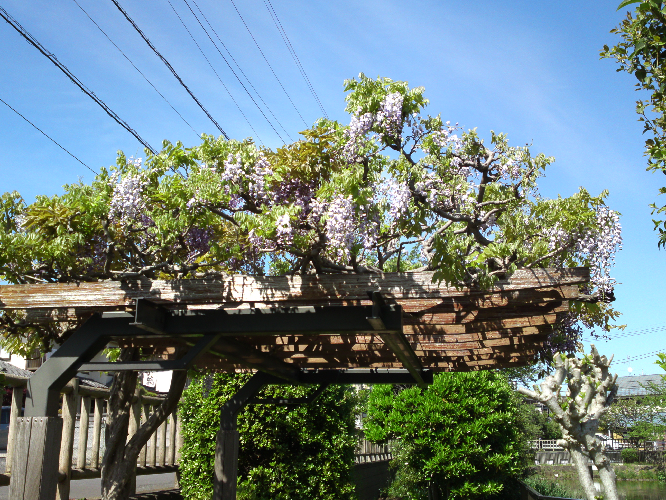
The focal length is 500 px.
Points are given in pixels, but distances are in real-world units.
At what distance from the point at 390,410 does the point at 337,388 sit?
2725 mm

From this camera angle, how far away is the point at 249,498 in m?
7.32

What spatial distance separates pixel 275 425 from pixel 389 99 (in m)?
5.70

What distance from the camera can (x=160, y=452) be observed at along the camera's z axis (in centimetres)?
863

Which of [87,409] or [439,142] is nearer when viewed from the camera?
[439,142]

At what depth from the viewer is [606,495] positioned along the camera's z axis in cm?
834

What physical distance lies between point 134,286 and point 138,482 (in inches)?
526

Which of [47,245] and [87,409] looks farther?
[87,409]

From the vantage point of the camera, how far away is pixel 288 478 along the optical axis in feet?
24.6

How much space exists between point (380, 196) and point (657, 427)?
40.7 m

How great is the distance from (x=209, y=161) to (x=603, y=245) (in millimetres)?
3173

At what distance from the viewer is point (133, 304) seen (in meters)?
3.51

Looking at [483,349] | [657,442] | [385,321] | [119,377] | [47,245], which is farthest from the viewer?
[657,442]

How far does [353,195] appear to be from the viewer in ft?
11.1

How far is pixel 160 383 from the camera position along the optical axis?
33.4 metres

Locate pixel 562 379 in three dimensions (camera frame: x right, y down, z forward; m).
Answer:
(4.13, 2.32, 9.03)

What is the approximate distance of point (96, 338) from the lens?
11.6 ft

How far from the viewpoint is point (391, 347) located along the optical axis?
12.9 ft

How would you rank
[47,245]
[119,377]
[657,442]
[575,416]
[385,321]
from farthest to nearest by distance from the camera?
[657,442] > [575,416] > [119,377] > [47,245] > [385,321]

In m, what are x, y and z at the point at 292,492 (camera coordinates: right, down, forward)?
(-0.60, 3.59, 7.45)

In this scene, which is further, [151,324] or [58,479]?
[58,479]

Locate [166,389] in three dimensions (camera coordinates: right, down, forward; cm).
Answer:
(-1106, 926, 3347)

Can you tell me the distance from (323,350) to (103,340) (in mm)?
2455
